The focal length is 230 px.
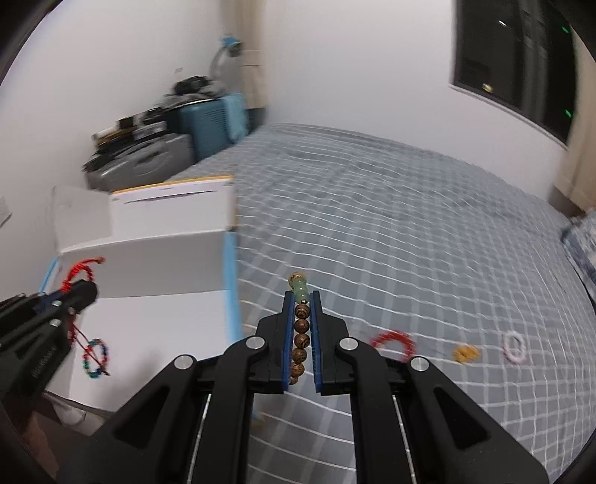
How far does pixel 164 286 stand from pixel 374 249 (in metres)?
0.412

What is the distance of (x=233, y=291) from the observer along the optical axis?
0.224 m

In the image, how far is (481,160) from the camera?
0.838 m

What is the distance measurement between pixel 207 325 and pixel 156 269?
11.7 cm

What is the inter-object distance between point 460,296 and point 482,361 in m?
0.146

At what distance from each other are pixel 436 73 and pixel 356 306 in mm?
1085

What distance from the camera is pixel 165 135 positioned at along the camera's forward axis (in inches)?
30.04

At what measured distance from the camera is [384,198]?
26.78 inches

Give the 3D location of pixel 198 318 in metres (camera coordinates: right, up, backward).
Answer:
(-0.163, -0.116, -0.313)

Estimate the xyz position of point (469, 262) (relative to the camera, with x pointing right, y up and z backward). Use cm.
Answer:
(40.4, -4.9, -45.6)

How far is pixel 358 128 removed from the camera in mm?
1028

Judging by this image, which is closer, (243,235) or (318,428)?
(318,428)

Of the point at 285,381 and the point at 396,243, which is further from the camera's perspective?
the point at 396,243

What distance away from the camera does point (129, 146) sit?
0.640 meters

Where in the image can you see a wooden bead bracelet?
(300, 336)

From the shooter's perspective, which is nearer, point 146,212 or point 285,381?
point 285,381

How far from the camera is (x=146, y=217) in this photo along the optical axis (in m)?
0.453

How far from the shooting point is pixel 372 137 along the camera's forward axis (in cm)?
99.3
